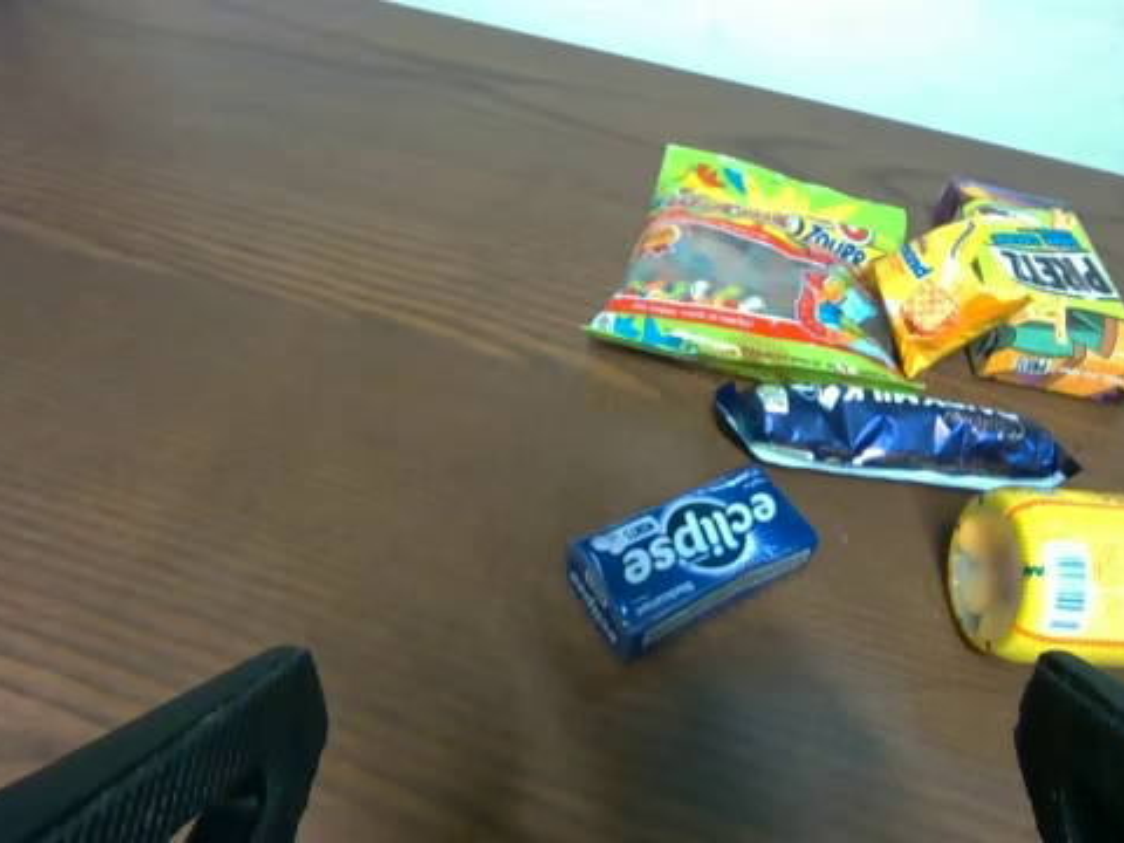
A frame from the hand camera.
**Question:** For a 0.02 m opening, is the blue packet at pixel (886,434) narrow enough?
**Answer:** nope

